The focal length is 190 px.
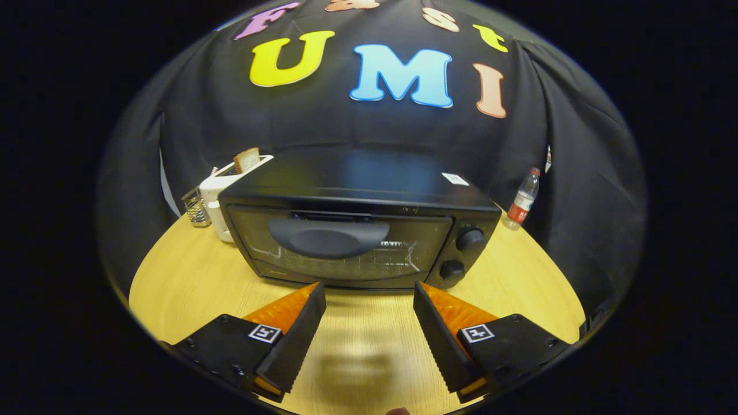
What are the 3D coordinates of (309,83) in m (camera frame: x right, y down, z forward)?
(-0.212, -0.483, 0.437)

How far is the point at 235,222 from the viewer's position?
15.7 cm

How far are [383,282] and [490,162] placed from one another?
2.345ft

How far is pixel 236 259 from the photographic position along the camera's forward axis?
25.0 centimetres

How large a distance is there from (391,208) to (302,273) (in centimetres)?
14.9

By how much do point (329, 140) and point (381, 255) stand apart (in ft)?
1.718

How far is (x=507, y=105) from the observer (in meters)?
0.480

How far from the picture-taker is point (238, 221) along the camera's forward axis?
0.156m

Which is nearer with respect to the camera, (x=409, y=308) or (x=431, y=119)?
(x=409, y=308)

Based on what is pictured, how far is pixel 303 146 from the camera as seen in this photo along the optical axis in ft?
1.867

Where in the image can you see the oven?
(357, 230)

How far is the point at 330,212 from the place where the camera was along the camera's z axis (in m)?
0.152

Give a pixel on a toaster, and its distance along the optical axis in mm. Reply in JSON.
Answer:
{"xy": [222, 193], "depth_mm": 142}

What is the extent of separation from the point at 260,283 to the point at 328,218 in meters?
0.191

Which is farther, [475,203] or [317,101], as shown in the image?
[317,101]

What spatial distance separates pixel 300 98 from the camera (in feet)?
1.525

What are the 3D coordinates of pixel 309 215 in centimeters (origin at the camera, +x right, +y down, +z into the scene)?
(-5.6, 0.4, 15.3)

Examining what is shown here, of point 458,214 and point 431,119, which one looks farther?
point 431,119

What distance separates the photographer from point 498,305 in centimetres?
21.4
